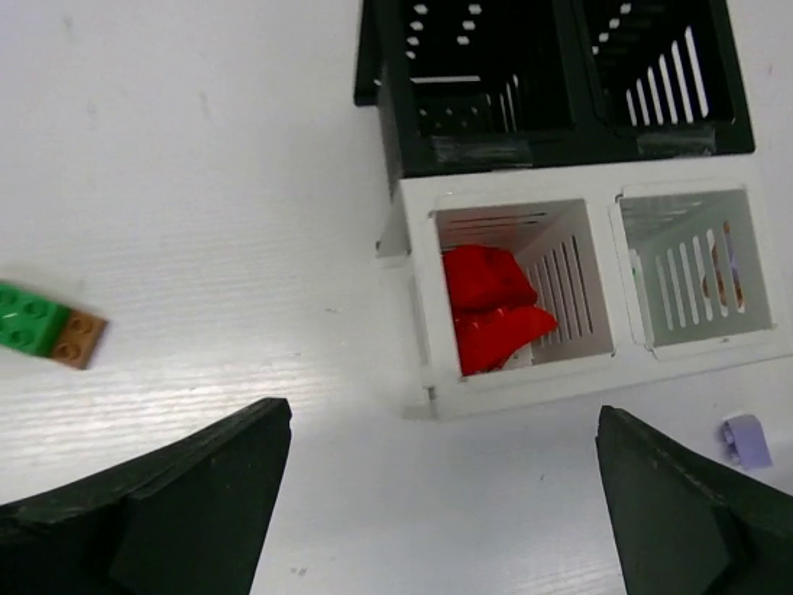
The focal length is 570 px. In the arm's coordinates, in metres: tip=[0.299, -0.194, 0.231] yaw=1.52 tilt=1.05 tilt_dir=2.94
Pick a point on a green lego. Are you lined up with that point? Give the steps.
Green lego: pixel (34, 319)
Where the gripper would land if lowered vertically: (364, 427)
Error right in the image ≈ -0.178 m
Error up in the image ≈ 0.053 m
Image right, in the arm's axes = (cos(yaw), sin(yaw)) = (cos(1.52), sin(1.52)) = (0.051, 0.999)
Image up, in the arm's axes = (-sin(yaw), cos(yaw)) = (-0.999, 0.051)
Move = error right * image right + error up * image up = -0.178 * (0.051, 0.999) + 0.053 * (-0.999, 0.051) = (-0.062, -0.175) m
New position = tip + move = (0.299, -0.194) + (-0.062, -0.175) = (0.237, -0.369) m
Distance to move = sqrt((-0.062)^2 + (-0.175)^2) = 0.186 m
Lined up (within 0.02 m)? 0.186 >= 0.02, so no
